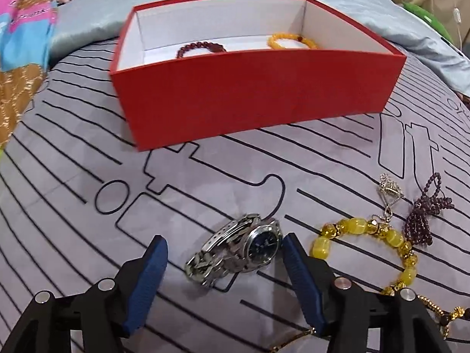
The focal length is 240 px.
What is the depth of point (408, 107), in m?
0.199
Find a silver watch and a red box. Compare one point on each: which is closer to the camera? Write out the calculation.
Silver watch: pixel (247, 242), depth ≈ 11.0 cm
Red box: pixel (173, 100), depth ≈ 13.4 cm
Comparison: 11.0 < 13.4
Closer: silver watch
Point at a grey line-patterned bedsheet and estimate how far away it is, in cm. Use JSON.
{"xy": [75, 204], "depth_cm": 13.6}
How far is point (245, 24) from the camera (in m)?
0.262
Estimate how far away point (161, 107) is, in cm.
13.5
